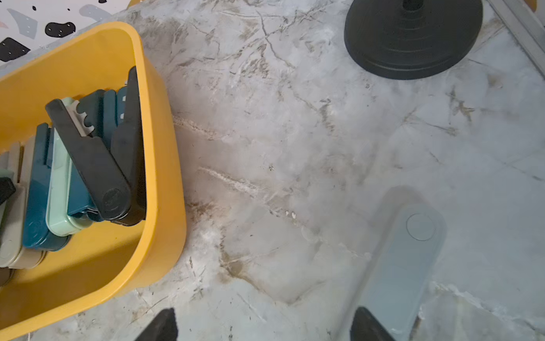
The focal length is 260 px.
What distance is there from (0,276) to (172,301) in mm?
190

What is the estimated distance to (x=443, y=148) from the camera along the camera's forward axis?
0.213 metres

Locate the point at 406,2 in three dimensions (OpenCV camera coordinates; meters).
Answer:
(0.117, -0.137, 0.235)

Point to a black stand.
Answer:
(413, 22)

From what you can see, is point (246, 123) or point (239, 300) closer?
point (239, 300)

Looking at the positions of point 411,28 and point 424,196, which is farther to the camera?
point 411,28

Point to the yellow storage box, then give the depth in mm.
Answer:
(162, 224), 179 mm

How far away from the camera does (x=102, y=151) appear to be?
0.219 metres

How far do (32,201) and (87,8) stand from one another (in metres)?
0.302

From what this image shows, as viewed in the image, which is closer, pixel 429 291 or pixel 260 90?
pixel 429 291

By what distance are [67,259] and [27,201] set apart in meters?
0.070

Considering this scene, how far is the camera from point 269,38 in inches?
11.71

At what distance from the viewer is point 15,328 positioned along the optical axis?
16.5 cm

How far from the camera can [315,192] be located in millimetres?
225

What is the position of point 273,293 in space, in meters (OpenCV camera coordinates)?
(0.000, 0.091, 0.206)

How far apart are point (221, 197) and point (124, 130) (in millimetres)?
102

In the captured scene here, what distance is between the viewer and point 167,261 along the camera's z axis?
7.92 inches

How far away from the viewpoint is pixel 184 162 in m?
0.268

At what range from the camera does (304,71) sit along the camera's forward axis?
0.270 meters
